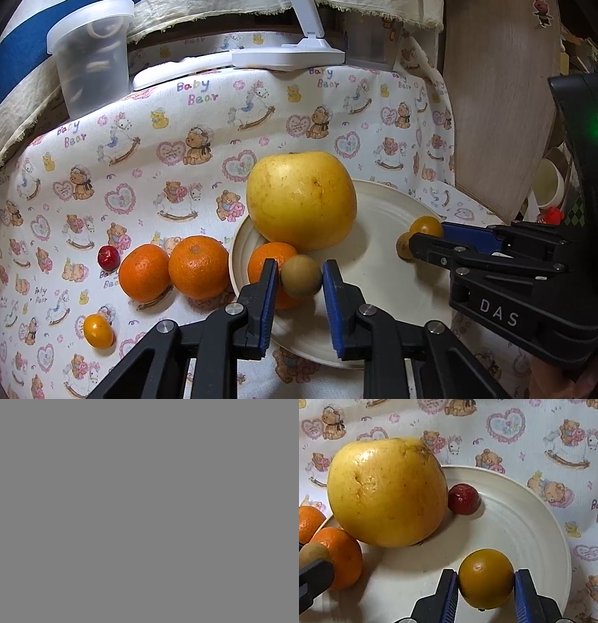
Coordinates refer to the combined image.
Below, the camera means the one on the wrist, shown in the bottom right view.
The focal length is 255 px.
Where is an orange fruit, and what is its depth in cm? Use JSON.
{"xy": [486, 578], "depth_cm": 11.5}
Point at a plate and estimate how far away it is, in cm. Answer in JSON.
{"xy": [553, 538], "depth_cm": 16.9}
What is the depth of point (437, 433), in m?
0.232
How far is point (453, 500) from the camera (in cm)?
20.9
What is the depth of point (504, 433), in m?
0.232
